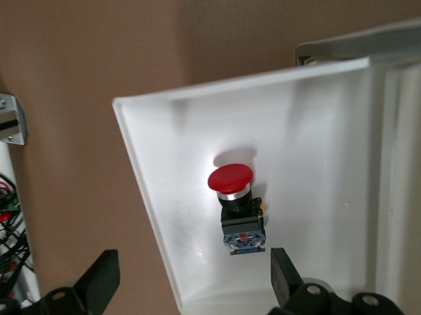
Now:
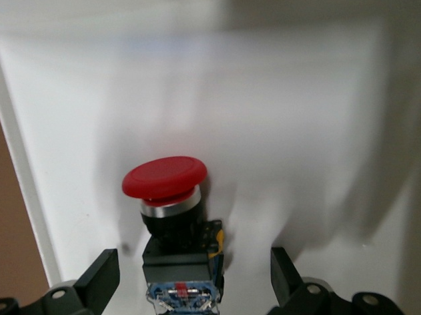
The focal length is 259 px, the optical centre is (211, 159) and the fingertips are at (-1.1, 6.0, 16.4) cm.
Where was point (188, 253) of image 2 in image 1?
[246, 217]
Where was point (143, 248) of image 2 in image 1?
[220, 216]
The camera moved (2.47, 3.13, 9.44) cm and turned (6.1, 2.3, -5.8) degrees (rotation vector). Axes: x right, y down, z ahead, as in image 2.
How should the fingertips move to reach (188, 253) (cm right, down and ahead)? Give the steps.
In image 1: (246, 217)
Lens distortion: small
Without the rotation = (246, 217) rotated by (-6.1, -2.3, 5.8) degrees = (229, 249)
Shift in x = 229 - 188 = 41 px
Pixels from centre = 229 - 211 = 18 px
Depth = (focal length × move right - pixels from centre × move ahead) / shift = (259 × 2.47 - 18 × 9.44) / 41 = (639.73 - 169.92) / 41 = 469.81 / 41 = 11.5 cm
Right of the camera = (x - centre x) × depth / focal length = (188 - 211) × 11.5 / 259 = -1.0 cm
Down from the camera = (y - centre y) × depth / focal length = (253 - 159) × 11.5 / 259 = 4.2 cm
Offset = (right, down, depth) - fingertips = (-1.0, 4.2, 11.5) - (-1.1, 6.0, 16.4) = (0.1, -1.8, -4.9) cm
Between the fingers? no
